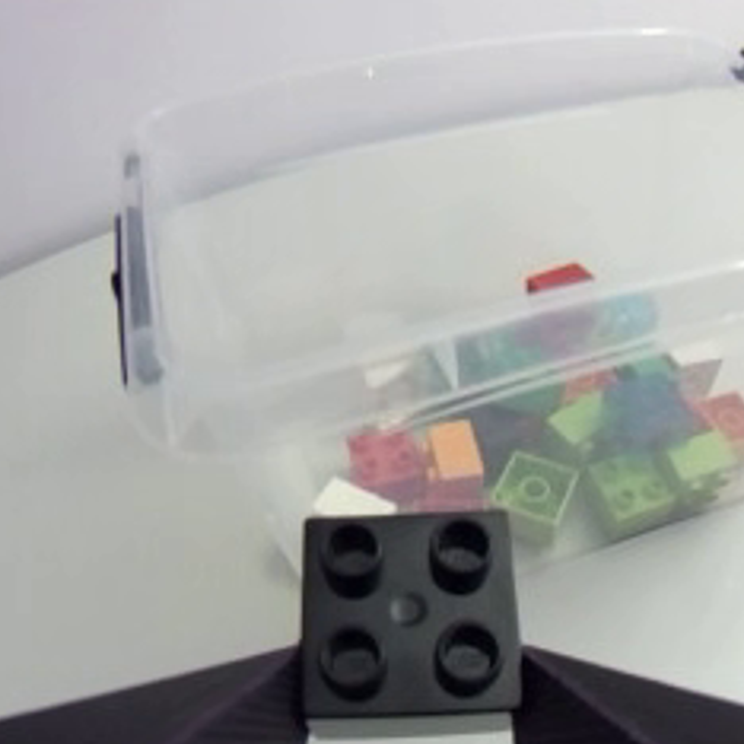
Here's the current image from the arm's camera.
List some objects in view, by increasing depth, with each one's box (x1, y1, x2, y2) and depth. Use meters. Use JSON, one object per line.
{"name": "green toy brick", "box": [458, 331, 563, 417], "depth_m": 0.160}
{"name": "blue toy brick", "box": [595, 296, 658, 343], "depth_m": 0.165}
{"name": "orange toy brick", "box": [347, 432, 426, 502], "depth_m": 0.205}
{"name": "orange toy brick", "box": [426, 420, 483, 499], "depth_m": 0.209}
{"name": "green toy brick", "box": [544, 391, 604, 464], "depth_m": 0.223}
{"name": "blue toy brick", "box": [598, 375, 706, 451], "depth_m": 0.229}
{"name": "green toy brick", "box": [490, 451, 579, 544], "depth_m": 0.248}
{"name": "green toy brick", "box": [585, 455, 677, 541], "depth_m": 0.279}
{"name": "green toy brick", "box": [661, 429, 738, 509], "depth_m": 0.283}

